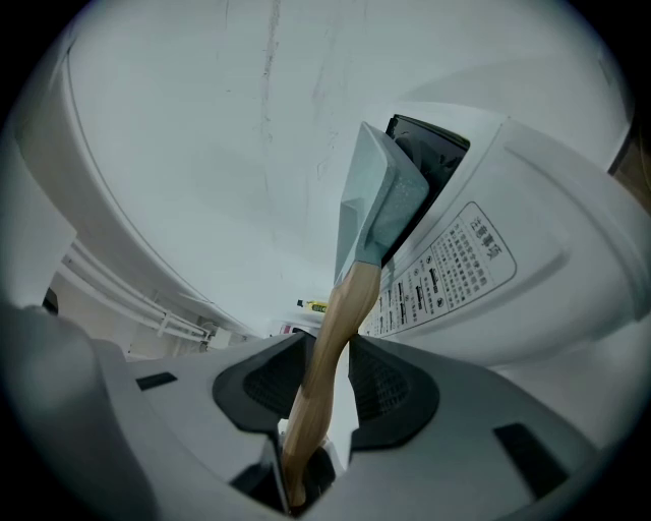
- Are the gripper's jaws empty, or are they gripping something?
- Gripping something
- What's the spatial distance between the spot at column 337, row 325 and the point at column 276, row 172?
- It's about 0.350 m.
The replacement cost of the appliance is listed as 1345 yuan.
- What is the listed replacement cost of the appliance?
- The listed replacement cost of the appliance is 1345 yuan.
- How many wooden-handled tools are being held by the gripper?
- The gripper is holding one wooden-handled tool.
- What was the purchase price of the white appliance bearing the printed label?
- The photo does not show what the white appliance cost, so I cannot tell.
